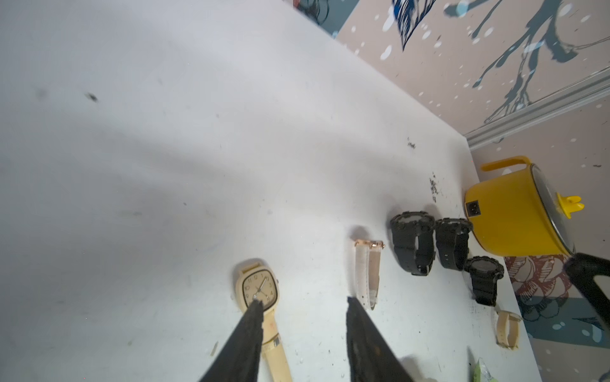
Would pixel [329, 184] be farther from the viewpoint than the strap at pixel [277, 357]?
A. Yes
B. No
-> A
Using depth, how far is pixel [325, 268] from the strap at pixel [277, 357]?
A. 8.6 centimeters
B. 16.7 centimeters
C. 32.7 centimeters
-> A
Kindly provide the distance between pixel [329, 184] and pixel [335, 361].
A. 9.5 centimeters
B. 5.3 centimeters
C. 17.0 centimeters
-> C
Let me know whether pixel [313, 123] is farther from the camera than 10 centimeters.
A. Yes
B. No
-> A
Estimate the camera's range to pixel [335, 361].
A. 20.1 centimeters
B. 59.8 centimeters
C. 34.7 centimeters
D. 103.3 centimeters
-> A
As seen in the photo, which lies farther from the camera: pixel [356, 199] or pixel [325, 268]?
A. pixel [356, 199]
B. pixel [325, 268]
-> A
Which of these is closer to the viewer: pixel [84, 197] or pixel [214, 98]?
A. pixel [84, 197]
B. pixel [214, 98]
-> A
